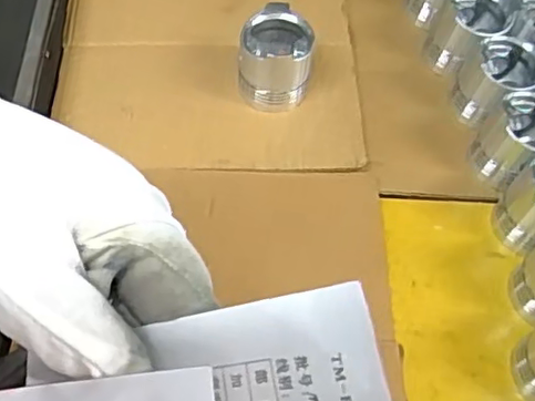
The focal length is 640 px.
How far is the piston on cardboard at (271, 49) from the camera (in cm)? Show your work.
Edges: (276, 2), (276, 110)
Real size ≈ 12.8 cm
Apparent size = 110 - 2 = 108 px
Depth = focal length * real size / apparent size = 640 * 12.8 / 108 = 75.9 cm
